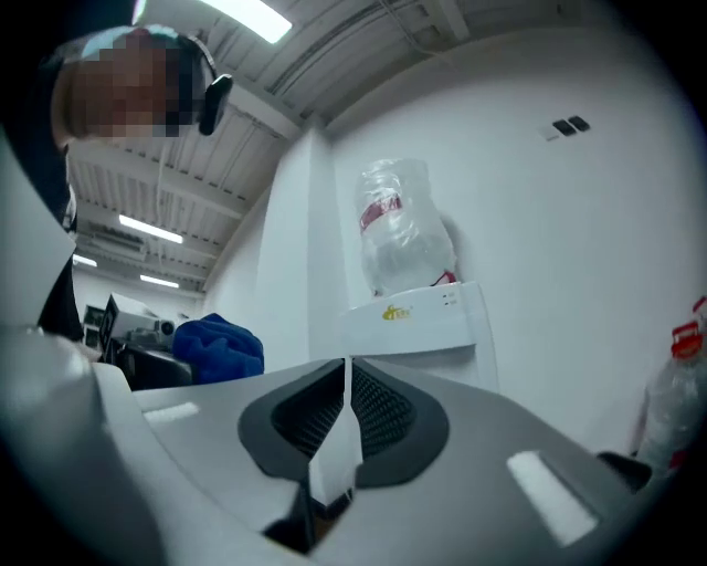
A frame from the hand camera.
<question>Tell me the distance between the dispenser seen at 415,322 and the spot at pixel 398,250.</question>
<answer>I'd say 17.9 cm.</answer>
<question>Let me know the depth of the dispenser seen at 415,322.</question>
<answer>About 26.5 cm.</answer>
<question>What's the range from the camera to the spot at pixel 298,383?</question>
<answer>Estimated at 7.1 cm.</answer>
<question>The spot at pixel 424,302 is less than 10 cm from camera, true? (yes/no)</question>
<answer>No</answer>
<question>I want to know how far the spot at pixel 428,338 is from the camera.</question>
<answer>The depth is 24.6 cm.</answer>
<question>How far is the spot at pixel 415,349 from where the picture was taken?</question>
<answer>25.3 cm, roughly.</answer>
